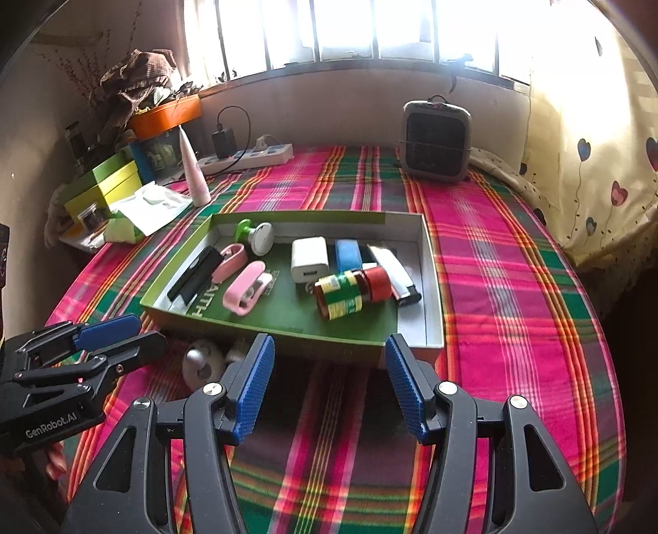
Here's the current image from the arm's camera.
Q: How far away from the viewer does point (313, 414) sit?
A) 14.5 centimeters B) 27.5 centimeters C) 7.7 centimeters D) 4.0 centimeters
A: A) 14.5 centimeters
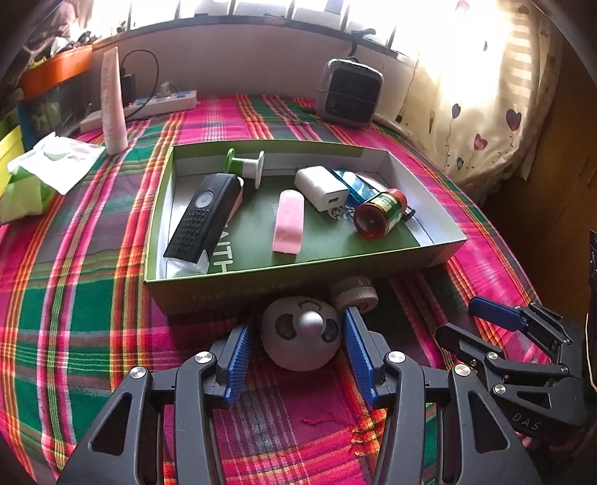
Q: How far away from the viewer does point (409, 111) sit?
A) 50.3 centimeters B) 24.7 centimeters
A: A) 50.3 centimeters
